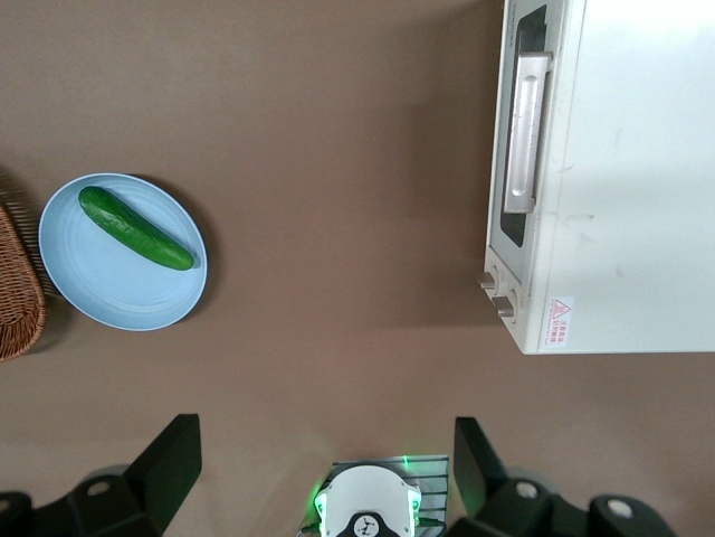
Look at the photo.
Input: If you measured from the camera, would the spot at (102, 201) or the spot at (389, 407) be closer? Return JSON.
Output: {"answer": "spot at (102, 201)"}
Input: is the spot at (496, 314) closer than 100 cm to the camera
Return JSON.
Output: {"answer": true}
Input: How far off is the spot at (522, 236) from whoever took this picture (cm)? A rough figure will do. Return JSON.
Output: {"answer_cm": 43}
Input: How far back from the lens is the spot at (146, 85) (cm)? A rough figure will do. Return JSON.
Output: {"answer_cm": 53}
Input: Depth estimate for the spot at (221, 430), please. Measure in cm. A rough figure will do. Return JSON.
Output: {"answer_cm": 72}
